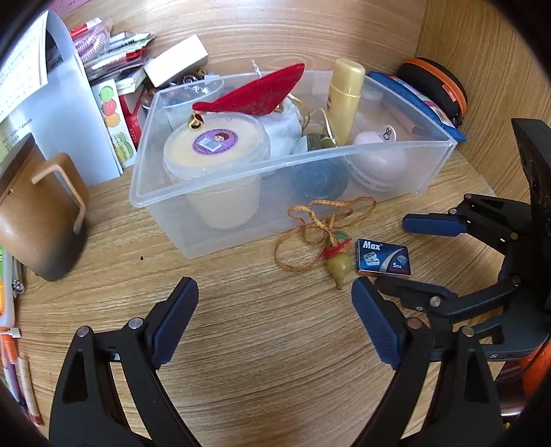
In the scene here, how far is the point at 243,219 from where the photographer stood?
125 mm

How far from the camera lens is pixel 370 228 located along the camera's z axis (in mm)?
167

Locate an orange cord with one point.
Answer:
(330, 230)

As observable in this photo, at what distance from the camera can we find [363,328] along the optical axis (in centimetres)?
12.0

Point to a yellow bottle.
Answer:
[344,102]

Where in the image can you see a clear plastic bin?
(240, 171)

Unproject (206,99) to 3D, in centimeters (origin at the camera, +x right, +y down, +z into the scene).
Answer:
(-7.5, -13.3, 19.2)

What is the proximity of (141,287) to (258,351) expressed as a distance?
0.094 m

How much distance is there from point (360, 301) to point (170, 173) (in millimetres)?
121

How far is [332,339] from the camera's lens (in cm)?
11.6

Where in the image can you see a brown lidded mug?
(37, 213)

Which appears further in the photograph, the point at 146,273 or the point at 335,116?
the point at 335,116

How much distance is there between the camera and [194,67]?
0.193 metres

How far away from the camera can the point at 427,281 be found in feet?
0.457

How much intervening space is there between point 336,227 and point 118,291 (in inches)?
7.12

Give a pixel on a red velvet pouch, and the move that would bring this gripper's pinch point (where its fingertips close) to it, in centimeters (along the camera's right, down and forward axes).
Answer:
[255,91], offset (-1.3, -11.7, -1.7)

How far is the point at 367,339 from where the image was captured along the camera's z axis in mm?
116

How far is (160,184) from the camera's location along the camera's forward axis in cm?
10.1

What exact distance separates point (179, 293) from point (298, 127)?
169 millimetres

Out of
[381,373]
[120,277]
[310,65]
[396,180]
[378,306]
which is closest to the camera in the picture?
[378,306]

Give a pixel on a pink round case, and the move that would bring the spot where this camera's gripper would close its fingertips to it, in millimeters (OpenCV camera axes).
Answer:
[377,161], offset (65, -74, -10)

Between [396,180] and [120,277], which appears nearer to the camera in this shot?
[120,277]

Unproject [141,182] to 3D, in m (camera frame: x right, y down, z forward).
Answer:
(-0.065, -0.020, 0.087)
